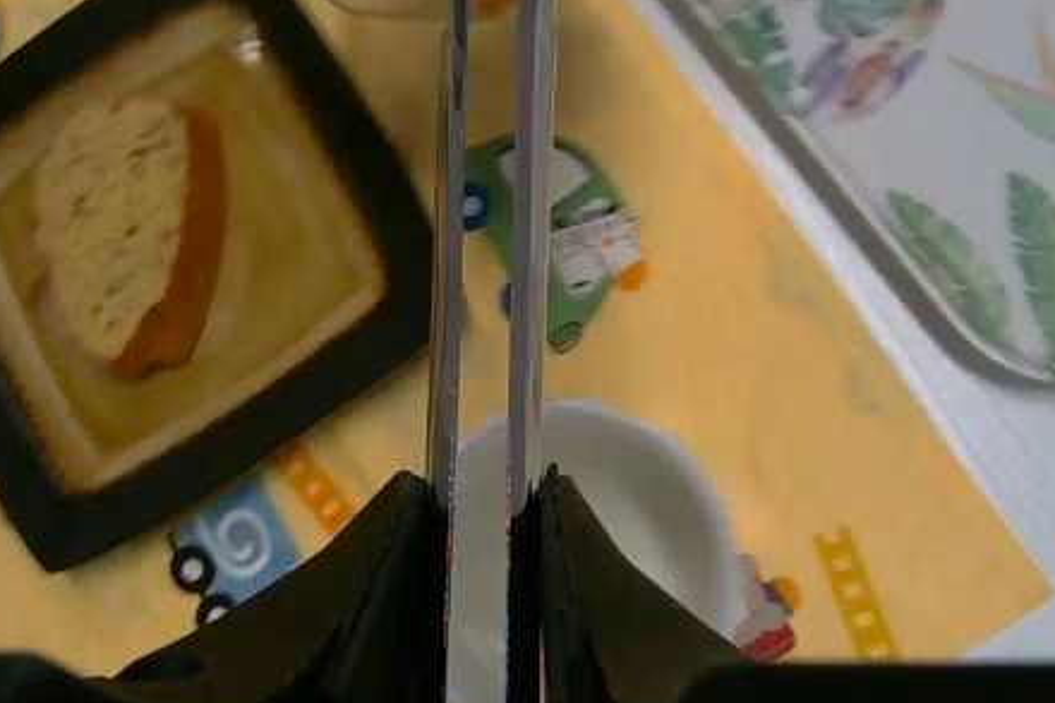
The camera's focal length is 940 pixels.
(1) Is the statement that the bread at pixel [128, 193] outsizes the plate at pixel [97, 457] in real life untrue?
Solution: yes
(2) Would placing the plate at pixel [97, 457] require more free space than placing the bread at pixel [128, 193]?
Solution: yes
(3) If the bread at pixel [128, 193] were dragged vertically to the bottom of the photo, would the bottom-right quarter contain it?
Solution: no
